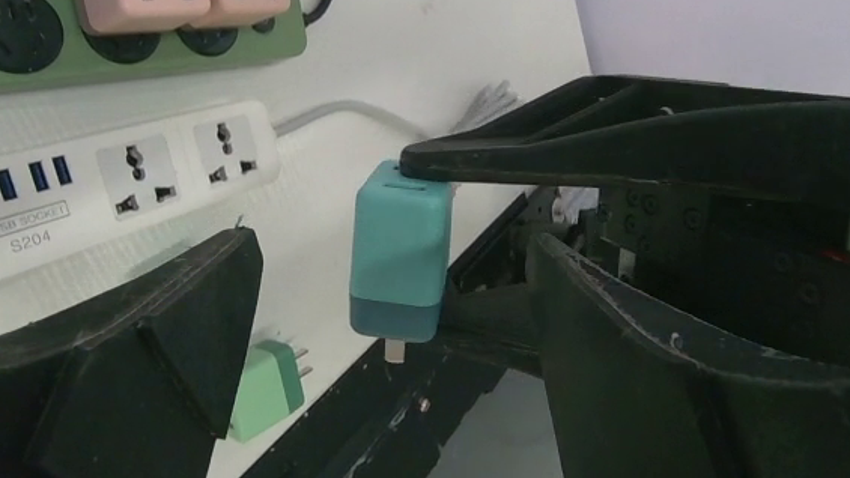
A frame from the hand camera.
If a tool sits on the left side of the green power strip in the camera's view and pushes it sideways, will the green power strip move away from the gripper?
no
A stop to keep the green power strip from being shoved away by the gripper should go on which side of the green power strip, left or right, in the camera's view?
left
